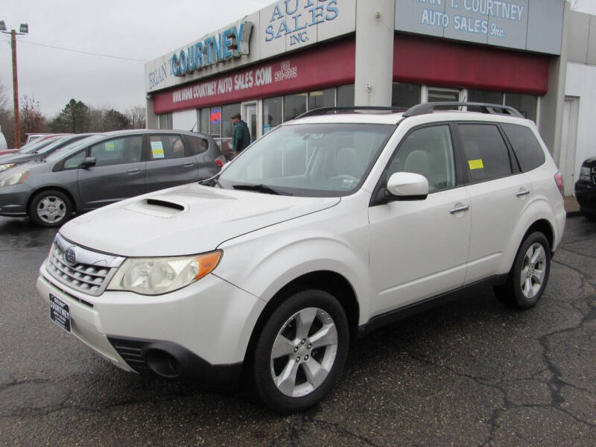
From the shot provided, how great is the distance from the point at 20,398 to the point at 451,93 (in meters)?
10.6

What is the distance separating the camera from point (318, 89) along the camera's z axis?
11.7m

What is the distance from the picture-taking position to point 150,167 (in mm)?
8820

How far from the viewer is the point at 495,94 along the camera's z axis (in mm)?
12008

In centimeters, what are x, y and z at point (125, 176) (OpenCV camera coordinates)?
(-297, -82, 861)

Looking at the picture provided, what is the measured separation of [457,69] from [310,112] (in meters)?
7.65

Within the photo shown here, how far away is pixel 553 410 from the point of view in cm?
288

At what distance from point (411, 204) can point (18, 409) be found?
2.65 metres

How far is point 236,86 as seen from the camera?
14.6 metres

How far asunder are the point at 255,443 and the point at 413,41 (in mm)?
9318

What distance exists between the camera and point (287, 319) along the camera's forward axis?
2619mm

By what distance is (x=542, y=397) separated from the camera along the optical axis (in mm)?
3029

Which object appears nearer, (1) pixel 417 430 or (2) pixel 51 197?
(1) pixel 417 430

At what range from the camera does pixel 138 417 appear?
2771mm

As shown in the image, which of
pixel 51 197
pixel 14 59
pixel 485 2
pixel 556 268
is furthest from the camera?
pixel 14 59

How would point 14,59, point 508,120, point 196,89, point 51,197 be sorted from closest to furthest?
1. point 508,120
2. point 51,197
3. point 196,89
4. point 14,59

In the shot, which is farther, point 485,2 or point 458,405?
point 485,2

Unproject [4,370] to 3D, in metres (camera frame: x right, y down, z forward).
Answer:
(-1.94, 0.97, 3.30)

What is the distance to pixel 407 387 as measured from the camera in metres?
3.12

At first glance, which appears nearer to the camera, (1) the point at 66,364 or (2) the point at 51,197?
(1) the point at 66,364

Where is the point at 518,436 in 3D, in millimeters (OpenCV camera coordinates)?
(1159, 1120, 2619)

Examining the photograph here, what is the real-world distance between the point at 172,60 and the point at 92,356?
16.2 m

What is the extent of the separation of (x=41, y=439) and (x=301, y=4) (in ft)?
33.9
